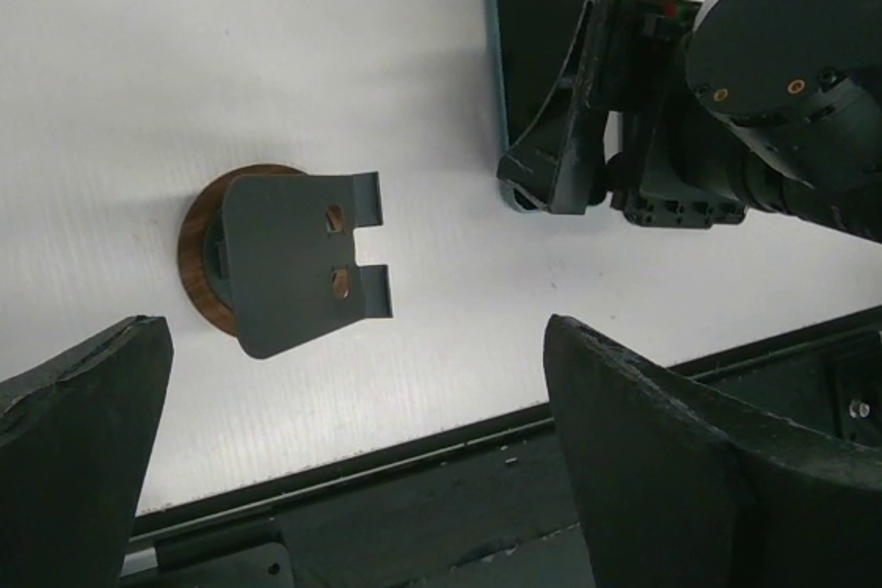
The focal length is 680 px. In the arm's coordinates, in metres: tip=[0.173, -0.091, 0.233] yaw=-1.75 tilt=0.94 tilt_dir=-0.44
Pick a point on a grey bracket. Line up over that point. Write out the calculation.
Grey bracket: pixel (294, 286)
Spot straight below the gripper: (262, 302)
Error right in the picture: about 0.015 m
Error up in the picture: about 0.005 m
Picture right, in the arm's axes = (cos(yaw), sin(yaw)) = (cos(-1.75), sin(-1.75)) = (-0.178, -0.984)
Picture up, in the arm's axes = (-sin(yaw), cos(yaw)) = (0.984, -0.178)
Move = error right * picture right + error up * picture up = 0.015 * (-0.178, -0.984) + 0.005 * (0.984, -0.178) = (0.002, -0.016) m
New position = tip + move = (0.173, -0.091) + (0.002, -0.016) = (0.175, -0.107) m
Length of the move = sqrt(0.002^2 + (-0.016)^2) = 0.016 m
Lined up before the move (within 0.02 m)? 0.016 < 0.02, so yes
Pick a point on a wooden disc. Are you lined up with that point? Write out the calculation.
Wooden disc: pixel (206, 298)
Spot straight below the gripper: (262, 302)
Error right in the picture: about -0.007 m
Error up in the picture: about -0.004 m
Picture right, in the arm's axes = (cos(yaw), sin(yaw)) = (cos(-1.75), sin(-1.75)) = (-0.178, -0.984)
Picture up, in the arm's axes = (-sin(yaw), cos(yaw)) = (0.984, -0.178)
Move = error right * picture right + error up * picture up = -0.007 * (-0.178, -0.984) + (-0.004) * (0.984, -0.178) = (-0.003, 0.008) m
New position = tip + move = (0.173, -0.091) + (-0.003, 0.008) = (0.170, -0.083) m
Length of the move = sqrt((-0.003)^2 + 0.008^2) = 0.009 m
Lined up (within 0.02 m)? 0.009 < 0.02, so yes
